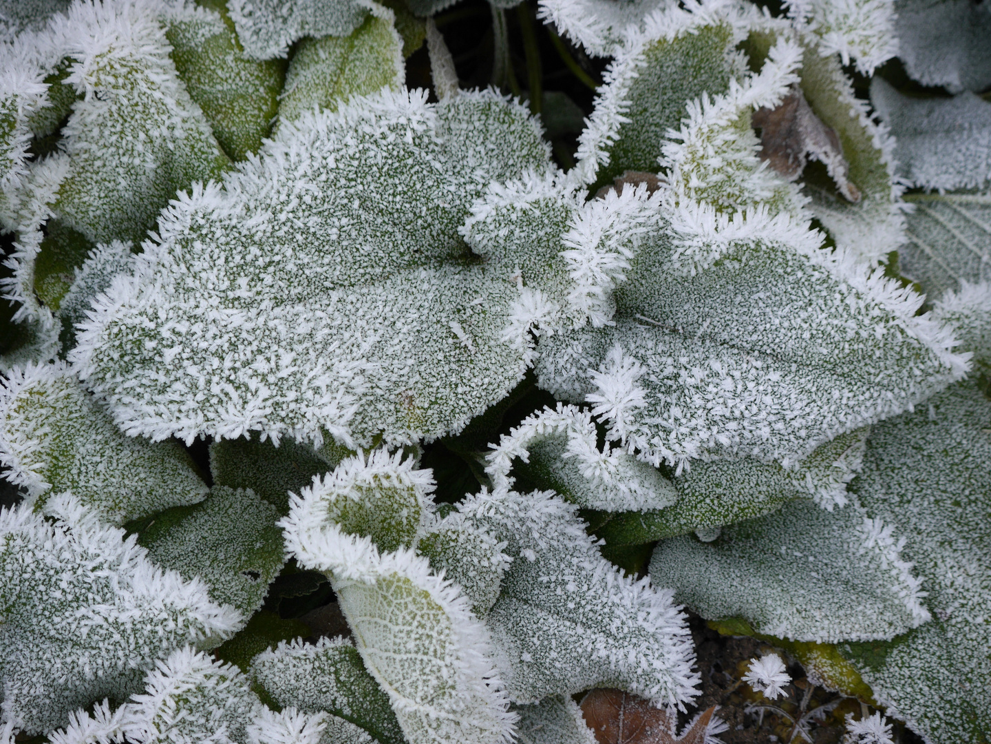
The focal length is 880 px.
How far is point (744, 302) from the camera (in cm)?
14.0
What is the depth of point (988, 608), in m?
0.153
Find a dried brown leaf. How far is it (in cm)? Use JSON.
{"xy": [802, 142], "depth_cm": 15.5}
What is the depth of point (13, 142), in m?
0.137
